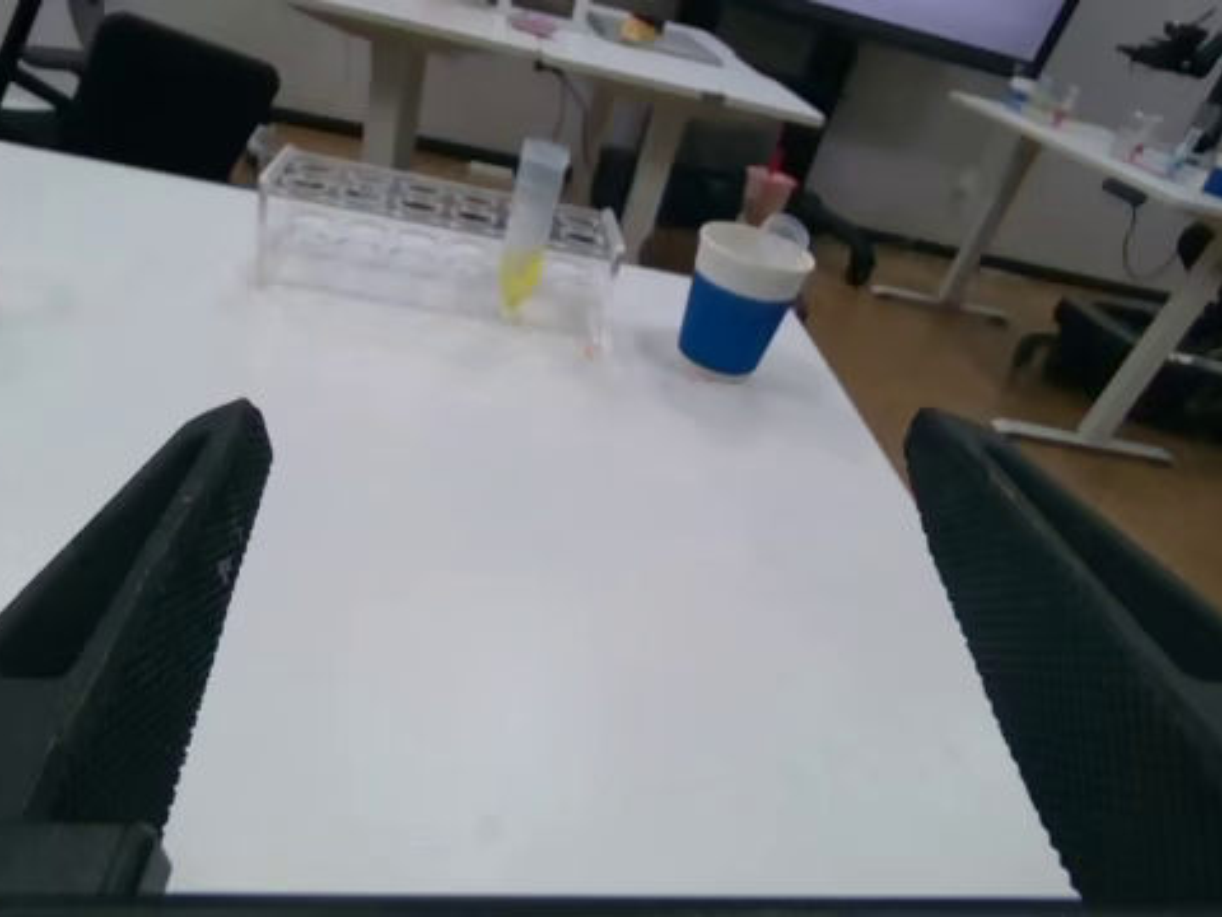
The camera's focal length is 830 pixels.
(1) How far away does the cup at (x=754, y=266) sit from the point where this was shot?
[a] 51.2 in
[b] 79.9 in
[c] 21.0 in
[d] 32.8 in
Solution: c
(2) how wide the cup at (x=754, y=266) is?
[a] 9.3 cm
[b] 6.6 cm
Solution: b
